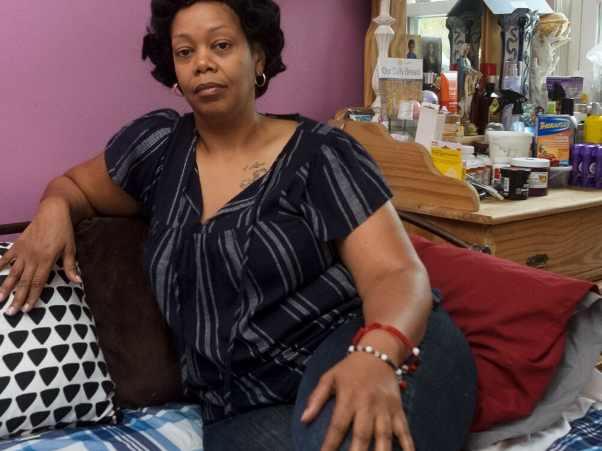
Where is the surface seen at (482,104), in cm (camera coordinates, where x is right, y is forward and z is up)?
(54, 261, 37)

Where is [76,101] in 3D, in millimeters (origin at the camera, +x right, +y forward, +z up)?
(-500, 1830, 276)

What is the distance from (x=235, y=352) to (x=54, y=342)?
0.35 meters

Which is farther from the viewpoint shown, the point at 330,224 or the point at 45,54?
the point at 45,54

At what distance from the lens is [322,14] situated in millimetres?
2331

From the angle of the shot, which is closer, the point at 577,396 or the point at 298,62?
the point at 577,396

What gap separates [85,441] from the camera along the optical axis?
4.71ft

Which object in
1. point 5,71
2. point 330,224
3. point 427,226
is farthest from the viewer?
point 427,226

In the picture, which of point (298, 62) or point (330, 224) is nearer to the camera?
point (330, 224)

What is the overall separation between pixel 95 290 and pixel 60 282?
0.08 m

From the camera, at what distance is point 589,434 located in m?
1.48

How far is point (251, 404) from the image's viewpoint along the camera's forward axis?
1353 mm

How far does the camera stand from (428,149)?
220 cm

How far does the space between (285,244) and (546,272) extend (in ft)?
1.83

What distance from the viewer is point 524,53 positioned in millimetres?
2663

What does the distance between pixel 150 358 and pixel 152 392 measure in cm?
6

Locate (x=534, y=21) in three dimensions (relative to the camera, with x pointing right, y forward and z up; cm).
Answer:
(72, 267, 64)

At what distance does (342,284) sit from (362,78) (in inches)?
48.2

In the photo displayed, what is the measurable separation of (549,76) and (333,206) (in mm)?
1587

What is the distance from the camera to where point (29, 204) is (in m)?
1.80

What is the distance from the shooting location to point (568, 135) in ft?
8.20

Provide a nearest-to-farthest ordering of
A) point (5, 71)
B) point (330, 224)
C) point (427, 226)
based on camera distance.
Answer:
1. point (330, 224)
2. point (5, 71)
3. point (427, 226)

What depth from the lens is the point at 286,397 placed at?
134 cm
